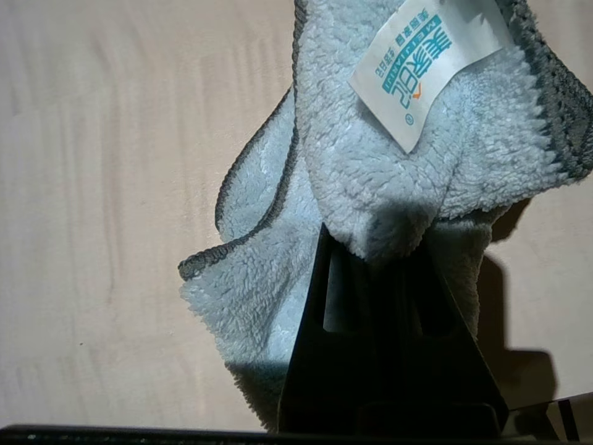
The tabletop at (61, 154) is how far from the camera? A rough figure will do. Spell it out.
Two hundred twenty-three millimetres
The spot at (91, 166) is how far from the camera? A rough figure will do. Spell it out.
Two hundred nineteen millimetres
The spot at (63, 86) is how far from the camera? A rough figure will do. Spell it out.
Two hundred twenty-seven millimetres
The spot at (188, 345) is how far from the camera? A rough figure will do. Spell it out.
Two hundred one millimetres
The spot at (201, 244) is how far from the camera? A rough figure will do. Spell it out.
Two hundred four millimetres
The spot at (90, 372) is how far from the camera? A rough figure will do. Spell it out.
Two hundred eight millimetres
